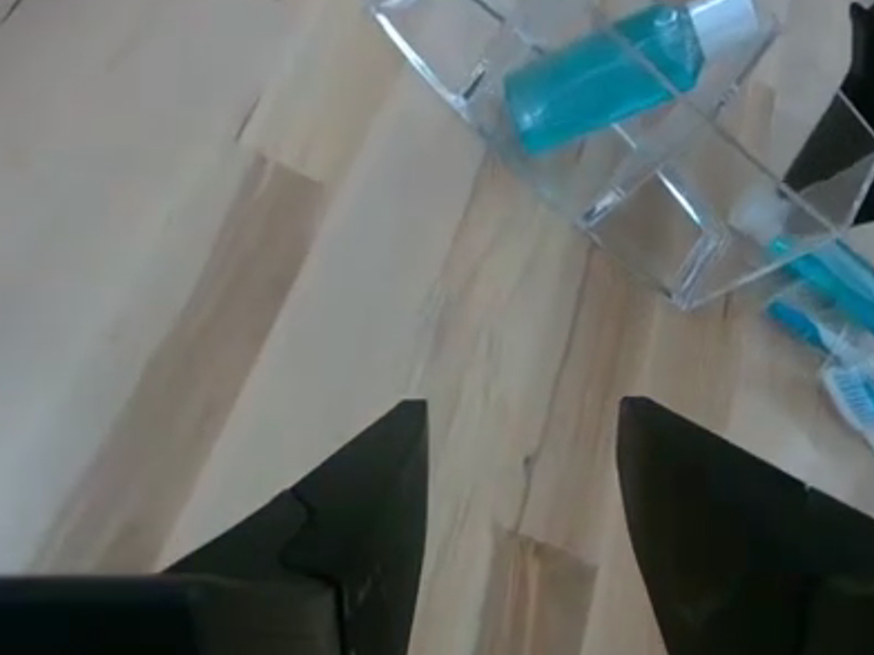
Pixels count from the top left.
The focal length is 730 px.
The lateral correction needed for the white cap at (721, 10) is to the right.
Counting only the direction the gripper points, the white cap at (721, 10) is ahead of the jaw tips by one hundred fifty-four millimetres.
